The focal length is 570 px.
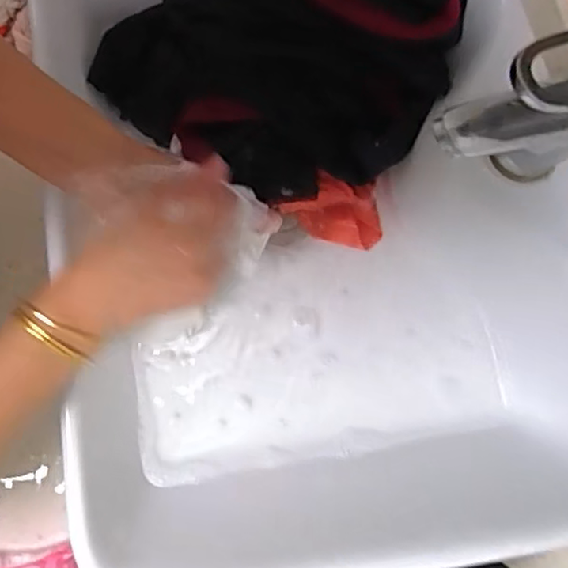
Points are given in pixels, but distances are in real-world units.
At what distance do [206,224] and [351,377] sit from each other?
240 mm

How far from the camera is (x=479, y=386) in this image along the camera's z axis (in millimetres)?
504

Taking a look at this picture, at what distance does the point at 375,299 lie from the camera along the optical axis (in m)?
0.512

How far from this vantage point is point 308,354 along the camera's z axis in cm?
49.3

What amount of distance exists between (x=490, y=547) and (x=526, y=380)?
0.133 m

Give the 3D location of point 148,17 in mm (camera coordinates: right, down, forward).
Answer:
(-109, -218, 429)

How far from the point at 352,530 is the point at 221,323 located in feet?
0.552

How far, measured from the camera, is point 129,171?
30.6cm

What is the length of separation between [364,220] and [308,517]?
227mm

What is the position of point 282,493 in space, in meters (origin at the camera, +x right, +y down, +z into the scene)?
(-0.006, 0.139, 0.442)

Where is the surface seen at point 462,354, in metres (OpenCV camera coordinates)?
(0.135, 0.049, 0.510)

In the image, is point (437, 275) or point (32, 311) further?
point (437, 275)

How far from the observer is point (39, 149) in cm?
29.9

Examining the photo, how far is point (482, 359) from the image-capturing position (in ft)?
1.659

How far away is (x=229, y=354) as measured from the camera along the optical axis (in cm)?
48.8

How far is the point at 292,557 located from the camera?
15.45 inches

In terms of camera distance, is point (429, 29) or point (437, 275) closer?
point (429, 29)

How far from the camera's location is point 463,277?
50.6cm

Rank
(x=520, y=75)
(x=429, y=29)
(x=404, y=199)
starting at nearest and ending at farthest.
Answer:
(x=520, y=75), (x=429, y=29), (x=404, y=199)

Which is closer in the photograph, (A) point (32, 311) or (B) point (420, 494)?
(A) point (32, 311)

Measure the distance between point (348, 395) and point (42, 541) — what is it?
0.892ft

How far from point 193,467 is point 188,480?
1.1cm

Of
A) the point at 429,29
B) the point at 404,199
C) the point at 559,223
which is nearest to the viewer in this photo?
the point at 429,29
